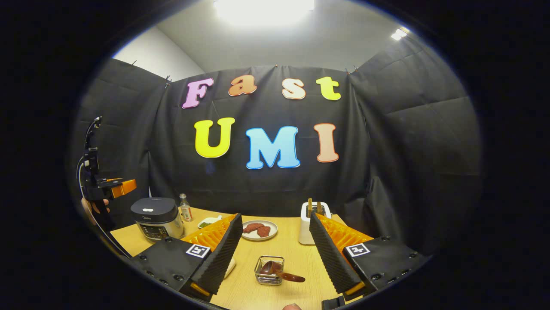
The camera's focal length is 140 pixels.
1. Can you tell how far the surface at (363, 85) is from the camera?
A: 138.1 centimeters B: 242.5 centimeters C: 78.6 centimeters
C
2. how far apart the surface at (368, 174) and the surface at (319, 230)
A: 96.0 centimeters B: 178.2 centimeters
A
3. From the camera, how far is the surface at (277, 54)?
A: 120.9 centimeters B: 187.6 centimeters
B
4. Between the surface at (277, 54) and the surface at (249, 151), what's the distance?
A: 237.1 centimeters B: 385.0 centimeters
A
